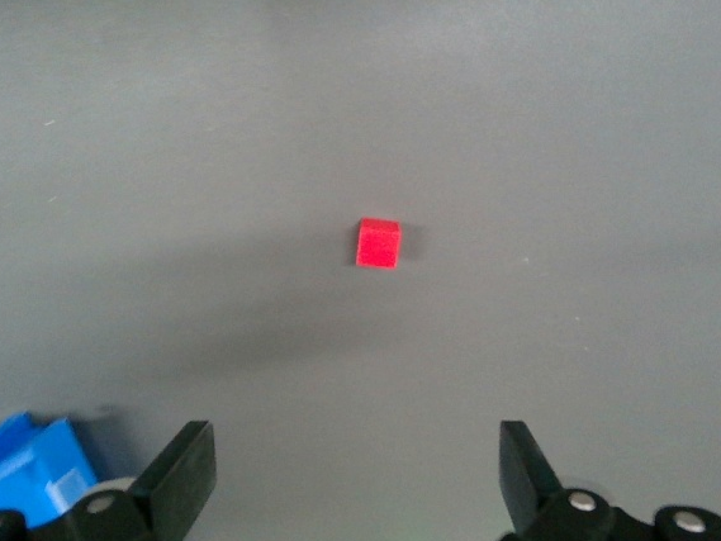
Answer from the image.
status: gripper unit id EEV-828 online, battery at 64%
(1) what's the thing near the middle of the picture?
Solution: a small red cube
(2) How far does the point at (x=189, y=126) lie from the point of view of this shot, in metres? Return JSON.
Solution: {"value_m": 0.438}
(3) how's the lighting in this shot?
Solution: fairly dim, with soft shadows
(4) The point at (x=484, y=433) and the point at (x=572, y=63): which of them is farther from the lens? Return JSON.
Solution: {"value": "point at (x=484, y=433)"}
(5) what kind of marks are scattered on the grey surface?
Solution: a few tiny white specks
(6) When you look at this picture and think about how far things are from the camera, which would you say is nearer, the point at (x=639, y=55) or the point at (x=200, y=376)? Return JSON.
Solution: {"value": "point at (x=639, y=55)"}
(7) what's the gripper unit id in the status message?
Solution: the gripper unit id is EEV-828.
(8) Say the depth of the red cube @ (x=378, y=245). Report lengths in metres. Return JSON.
Solution: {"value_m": 0.442}
